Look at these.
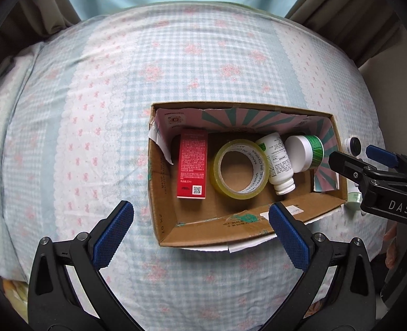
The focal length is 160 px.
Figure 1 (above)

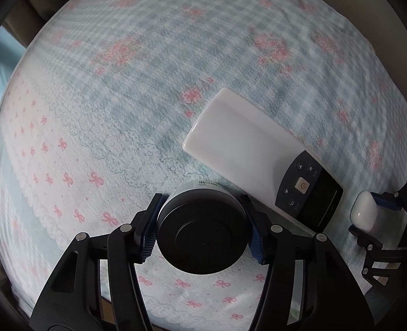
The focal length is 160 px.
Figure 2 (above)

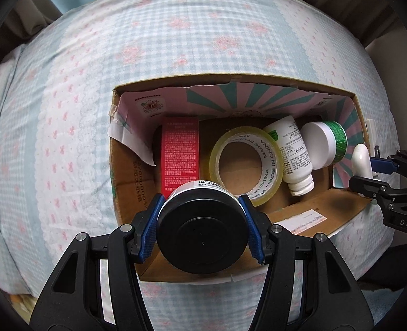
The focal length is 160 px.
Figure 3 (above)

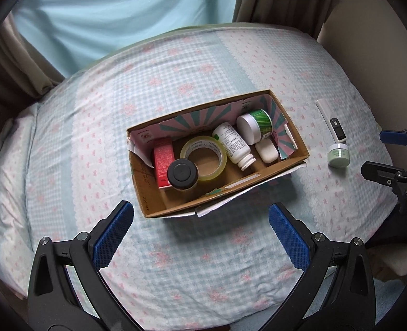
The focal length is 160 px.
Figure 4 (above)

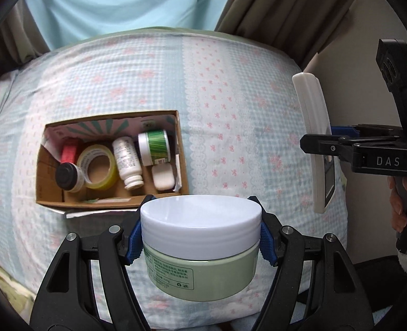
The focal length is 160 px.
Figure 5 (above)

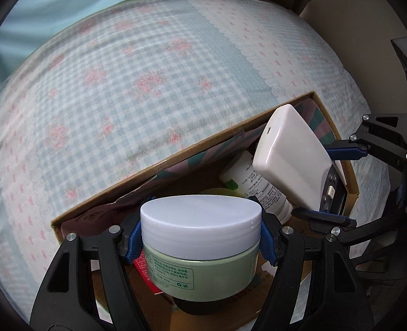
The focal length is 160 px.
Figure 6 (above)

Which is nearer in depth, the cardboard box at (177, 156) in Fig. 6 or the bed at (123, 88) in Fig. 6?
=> the cardboard box
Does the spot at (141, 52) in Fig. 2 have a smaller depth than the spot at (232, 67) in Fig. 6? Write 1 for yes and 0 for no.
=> 1
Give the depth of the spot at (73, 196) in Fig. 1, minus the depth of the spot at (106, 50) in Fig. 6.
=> 32 millimeters
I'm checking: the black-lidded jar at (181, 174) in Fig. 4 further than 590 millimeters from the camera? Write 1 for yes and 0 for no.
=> 0
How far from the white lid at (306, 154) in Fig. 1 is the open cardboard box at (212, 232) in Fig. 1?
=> about 199 millimeters
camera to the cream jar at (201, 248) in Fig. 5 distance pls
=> about 55 millimeters
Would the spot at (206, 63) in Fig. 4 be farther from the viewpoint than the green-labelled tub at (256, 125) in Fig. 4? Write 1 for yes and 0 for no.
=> 1
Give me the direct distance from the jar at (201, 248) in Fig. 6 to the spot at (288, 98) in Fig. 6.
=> about 318 millimeters
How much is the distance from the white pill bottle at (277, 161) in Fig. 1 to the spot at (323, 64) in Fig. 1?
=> about 490 millimeters
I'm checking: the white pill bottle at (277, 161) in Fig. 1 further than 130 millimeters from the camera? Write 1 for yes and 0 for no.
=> 1
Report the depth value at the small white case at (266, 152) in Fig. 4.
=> about 348 millimeters
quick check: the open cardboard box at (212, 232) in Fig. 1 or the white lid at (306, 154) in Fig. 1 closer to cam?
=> the open cardboard box
